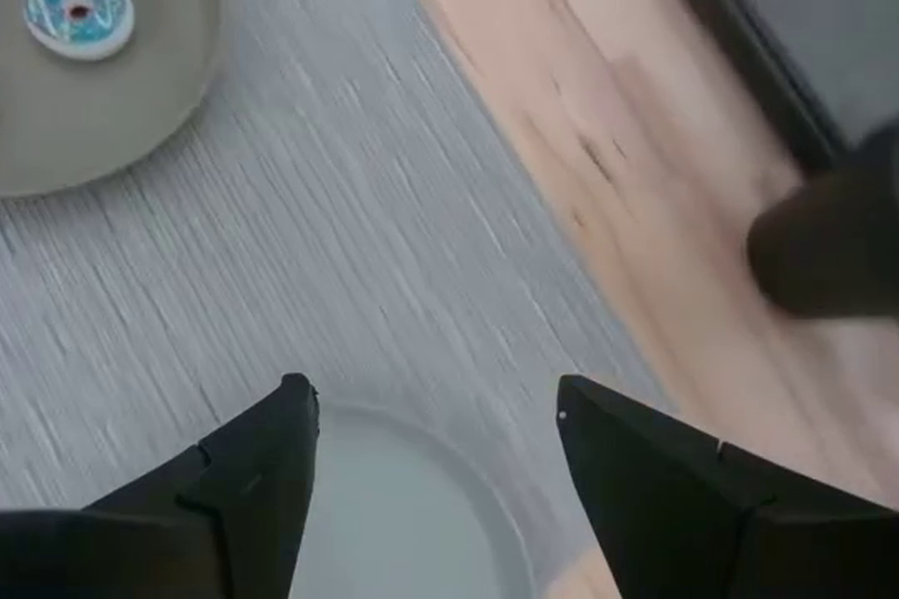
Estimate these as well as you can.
From the wrist cam's point of view, where is the blue donut relative to the gripper's aim, horizontally and vertically?
A. 16 cm to the left and 9 cm up
B. 16 cm to the left and 9 cm down
C. 16 cm to the right and 9 cm down
D. 16 cm to the right and 9 cm up

A. 16 cm to the left and 9 cm up

Would moving the gripper 30 cm in its pointing direction leave it still before the blue donut?
A. No
B. Yes

A. No

